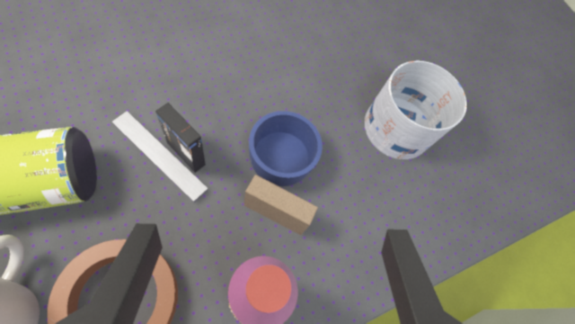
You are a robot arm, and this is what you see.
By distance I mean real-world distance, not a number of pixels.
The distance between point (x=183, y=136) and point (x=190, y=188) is 7.2 centimeters.
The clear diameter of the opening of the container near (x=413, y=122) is 8.9 centimeters.
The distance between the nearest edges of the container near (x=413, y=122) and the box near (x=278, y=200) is 13.2 centimeters.
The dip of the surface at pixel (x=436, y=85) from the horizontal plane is 90°.
